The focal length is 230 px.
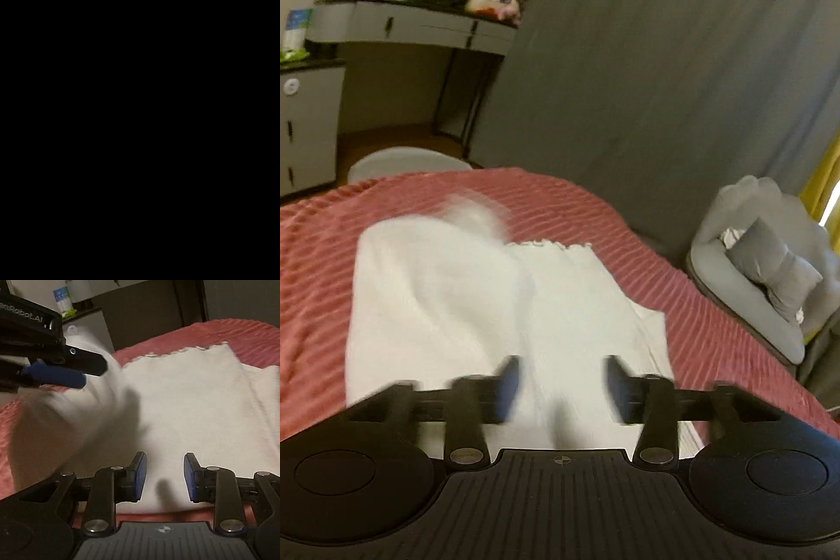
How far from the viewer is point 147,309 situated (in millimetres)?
1633

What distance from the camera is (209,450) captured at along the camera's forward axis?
0.695ft

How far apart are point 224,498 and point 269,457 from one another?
0.140 meters

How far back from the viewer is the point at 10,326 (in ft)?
0.309

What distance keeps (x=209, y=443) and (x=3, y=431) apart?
361 mm

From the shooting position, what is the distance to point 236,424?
224mm

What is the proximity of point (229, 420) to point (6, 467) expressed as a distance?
0.306 metres

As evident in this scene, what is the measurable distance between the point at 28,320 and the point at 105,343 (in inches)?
48.81

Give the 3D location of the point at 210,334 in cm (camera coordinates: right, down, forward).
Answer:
(14.6, -18.0, 44.0)

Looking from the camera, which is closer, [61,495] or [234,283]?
[61,495]

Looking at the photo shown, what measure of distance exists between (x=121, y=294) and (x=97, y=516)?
67.57 inches

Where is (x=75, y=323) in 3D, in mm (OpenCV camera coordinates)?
(-369, -524, 1153)

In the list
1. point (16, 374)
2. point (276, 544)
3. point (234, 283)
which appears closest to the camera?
point (276, 544)

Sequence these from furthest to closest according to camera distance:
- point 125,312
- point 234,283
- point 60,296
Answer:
point 125,312 > point 60,296 > point 234,283

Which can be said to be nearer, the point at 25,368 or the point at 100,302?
the point at 25,368

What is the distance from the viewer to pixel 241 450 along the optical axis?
0.199 meters

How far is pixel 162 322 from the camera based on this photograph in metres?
1.747

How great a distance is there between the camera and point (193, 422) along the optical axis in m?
0.248

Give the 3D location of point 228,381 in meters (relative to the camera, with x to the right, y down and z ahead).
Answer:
(0.112, -0.048, 0.271)

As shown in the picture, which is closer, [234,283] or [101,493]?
[101,493]

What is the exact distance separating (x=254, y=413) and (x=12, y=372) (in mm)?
232

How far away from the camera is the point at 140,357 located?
39.8 centimetres

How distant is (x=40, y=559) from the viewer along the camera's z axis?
4.4 centimetres
